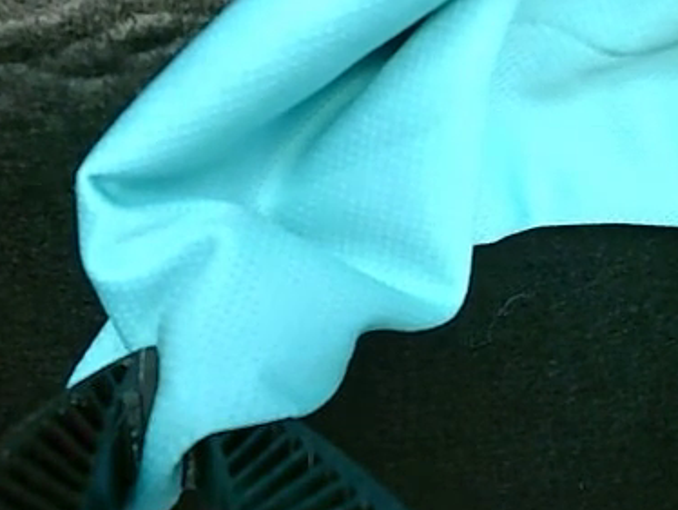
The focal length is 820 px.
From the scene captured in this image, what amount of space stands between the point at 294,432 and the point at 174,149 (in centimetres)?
4.8

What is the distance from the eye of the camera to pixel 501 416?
0.190 m

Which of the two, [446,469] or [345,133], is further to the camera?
[446,469]

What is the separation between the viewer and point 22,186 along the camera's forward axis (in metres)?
0.152

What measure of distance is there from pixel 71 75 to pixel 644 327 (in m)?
0.126

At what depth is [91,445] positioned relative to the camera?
0.348 ft

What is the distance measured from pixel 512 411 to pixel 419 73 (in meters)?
0.089

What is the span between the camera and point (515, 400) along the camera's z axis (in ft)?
0.619

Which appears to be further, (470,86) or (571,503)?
(571,503)

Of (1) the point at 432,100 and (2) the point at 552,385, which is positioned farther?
(2) the point at 552,385

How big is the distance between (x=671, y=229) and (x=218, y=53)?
0.096m

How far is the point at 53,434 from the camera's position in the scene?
0.105 m

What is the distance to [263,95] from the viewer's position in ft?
0.415

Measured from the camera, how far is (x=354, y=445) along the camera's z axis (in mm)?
189

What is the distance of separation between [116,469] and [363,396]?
84mm

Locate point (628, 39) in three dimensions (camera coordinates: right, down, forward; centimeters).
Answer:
(4.8, -3.6, 14.5)

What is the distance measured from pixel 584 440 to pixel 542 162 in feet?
0.240

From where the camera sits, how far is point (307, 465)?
0.105 metres

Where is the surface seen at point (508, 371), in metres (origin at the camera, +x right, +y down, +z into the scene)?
(0.036, 0.025, 0.185)

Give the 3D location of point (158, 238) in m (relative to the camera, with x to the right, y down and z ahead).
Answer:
(-0.029, -0.003, 0.131)

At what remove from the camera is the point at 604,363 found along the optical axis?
0.610 ft
